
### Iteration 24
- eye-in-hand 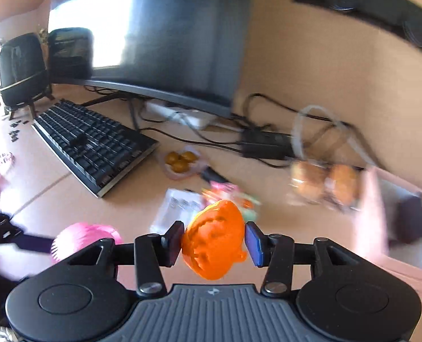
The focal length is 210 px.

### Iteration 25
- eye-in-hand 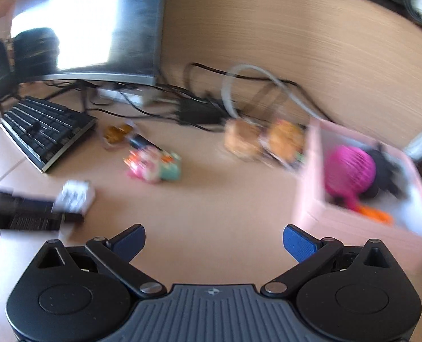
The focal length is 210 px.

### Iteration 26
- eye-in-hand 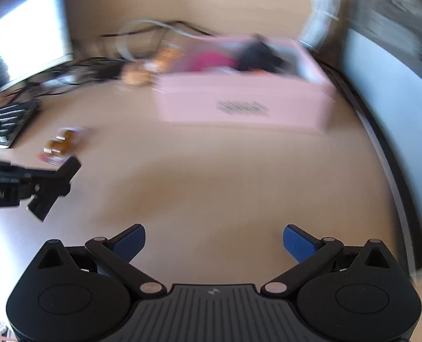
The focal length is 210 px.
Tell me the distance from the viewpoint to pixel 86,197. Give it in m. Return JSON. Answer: {"value_m": 0.199}
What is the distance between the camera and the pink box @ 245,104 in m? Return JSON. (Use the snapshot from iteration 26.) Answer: {"value_m": 0.227}
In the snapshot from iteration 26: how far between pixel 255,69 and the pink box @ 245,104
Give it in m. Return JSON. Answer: {"value_m": 0.092}
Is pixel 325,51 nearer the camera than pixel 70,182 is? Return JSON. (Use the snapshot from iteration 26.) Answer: {"value": false}
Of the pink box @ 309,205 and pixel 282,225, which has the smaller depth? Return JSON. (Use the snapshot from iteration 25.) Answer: {"value": "pink box @ 309,205"}
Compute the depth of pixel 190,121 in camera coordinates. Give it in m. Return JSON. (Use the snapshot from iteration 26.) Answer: {"value_m": 0.259}
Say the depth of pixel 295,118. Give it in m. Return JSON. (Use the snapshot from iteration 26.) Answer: {"value_m": 0.229}
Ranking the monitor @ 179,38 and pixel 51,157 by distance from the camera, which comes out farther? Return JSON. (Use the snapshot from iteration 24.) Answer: {"value": "pixel 51,157"}
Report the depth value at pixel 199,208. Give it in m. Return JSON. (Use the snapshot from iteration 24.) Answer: {"value_m": 0.263}
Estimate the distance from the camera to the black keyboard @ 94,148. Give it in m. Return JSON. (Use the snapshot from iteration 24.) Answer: {"value_m": 0.312}
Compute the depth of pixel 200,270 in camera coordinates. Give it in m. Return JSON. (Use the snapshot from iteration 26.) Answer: {"value_m": 0.147}
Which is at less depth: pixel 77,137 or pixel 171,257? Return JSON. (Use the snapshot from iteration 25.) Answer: {"value": "pixel 171,257"}
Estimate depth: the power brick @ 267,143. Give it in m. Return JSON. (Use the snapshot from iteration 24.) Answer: {"value_m": 0.364}
